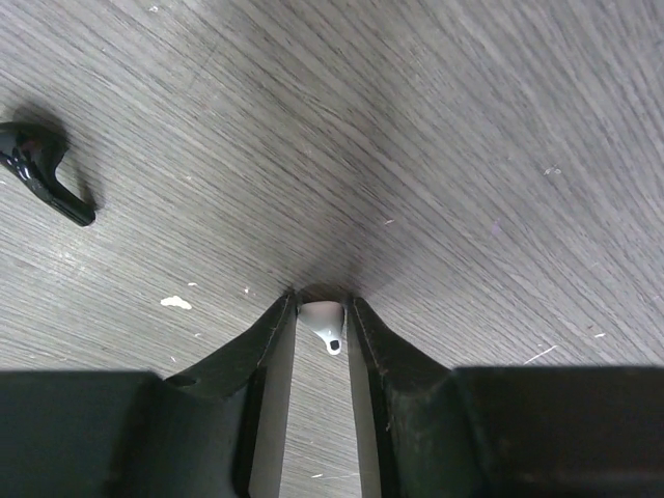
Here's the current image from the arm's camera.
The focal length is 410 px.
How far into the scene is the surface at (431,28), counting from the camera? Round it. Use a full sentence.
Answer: Along the camera's viewing axis, the surface at (431,28) is 3 inches out.
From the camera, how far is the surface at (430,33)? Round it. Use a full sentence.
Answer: From the lens, the surface at (430,33) is about 3 inches away.
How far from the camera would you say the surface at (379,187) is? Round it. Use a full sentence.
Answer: Seen from the camera, the surface at (379,187) lies at a depth of 5 inches.
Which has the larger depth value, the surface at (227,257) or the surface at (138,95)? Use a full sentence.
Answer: Between the surface at (227,257) and the surface at (138,95), the one lying at greater depth is the surface at (227,257).
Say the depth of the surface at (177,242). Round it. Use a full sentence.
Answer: The distance between the lens and the surface at (177,242) is 5 inches.
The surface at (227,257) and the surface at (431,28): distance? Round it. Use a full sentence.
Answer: distance from the surface at (227,257) to the surface at (431,28) is roughly 3 inches
